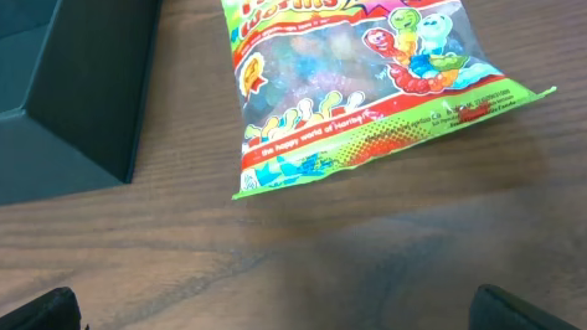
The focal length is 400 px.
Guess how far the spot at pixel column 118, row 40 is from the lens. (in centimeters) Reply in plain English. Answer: That's 25.0 centimeters.
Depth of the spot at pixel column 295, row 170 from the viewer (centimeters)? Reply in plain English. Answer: Its depth is about 19.2 centimeters.
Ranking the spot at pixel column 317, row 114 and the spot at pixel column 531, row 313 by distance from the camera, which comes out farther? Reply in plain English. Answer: The spot at pixel column 317, row 114 is more distant.
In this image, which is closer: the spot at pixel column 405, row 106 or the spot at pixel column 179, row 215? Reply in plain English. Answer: The closer one is the spot at pixel column 405, row 106.
